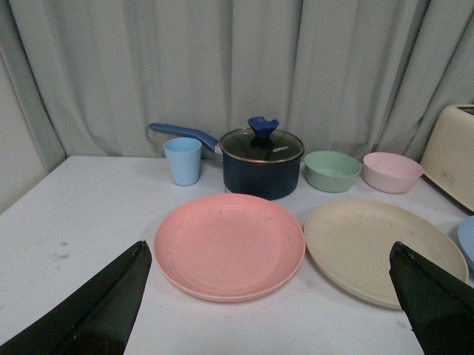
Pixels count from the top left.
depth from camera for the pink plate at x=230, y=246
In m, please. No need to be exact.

0.46

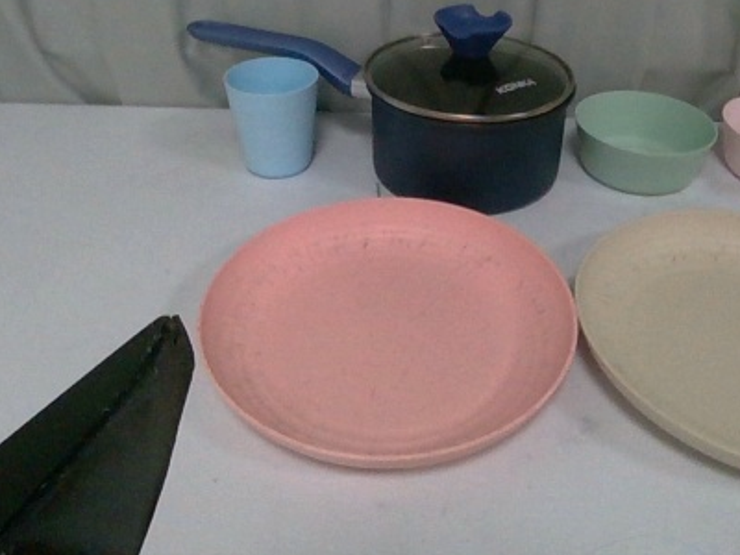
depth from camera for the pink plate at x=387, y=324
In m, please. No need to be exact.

0.47

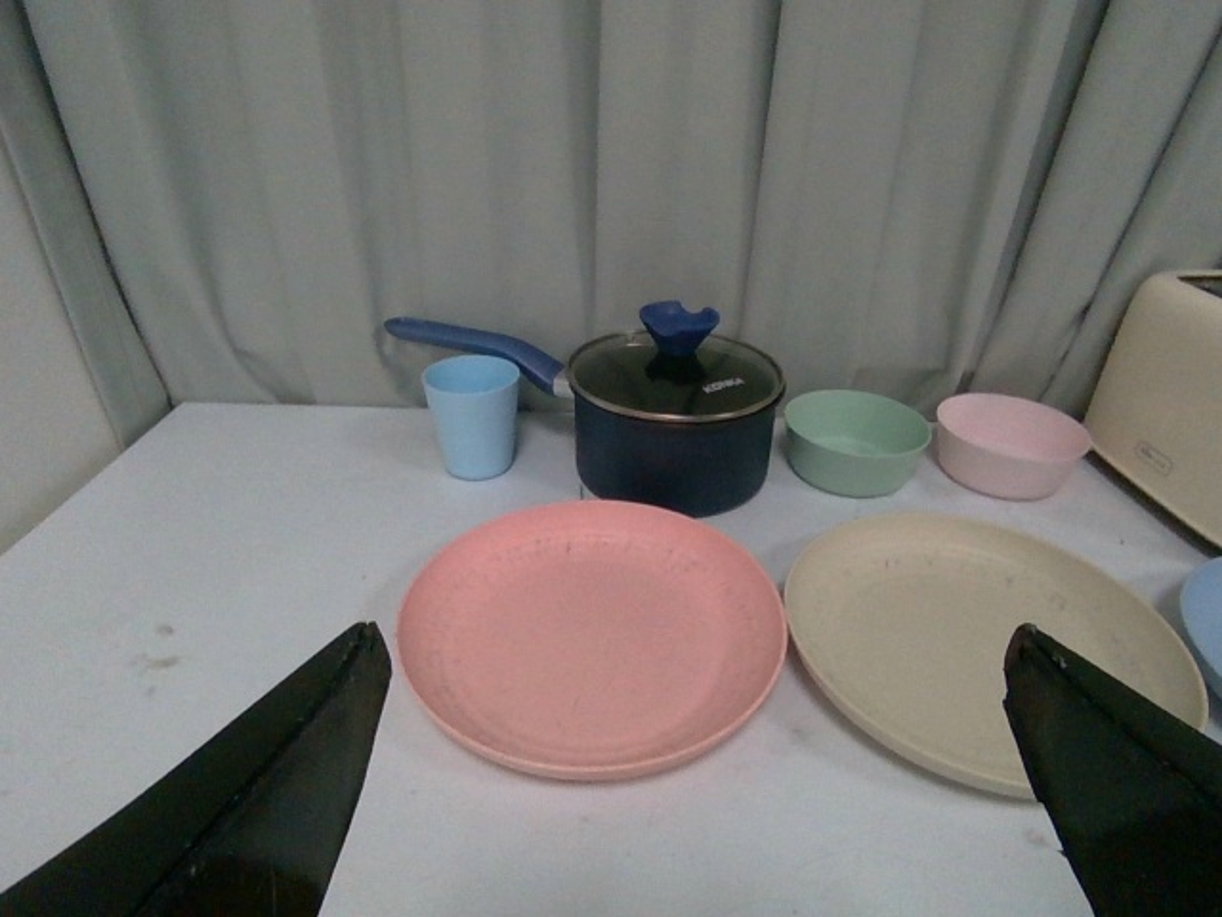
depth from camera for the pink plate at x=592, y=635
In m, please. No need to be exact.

0.46

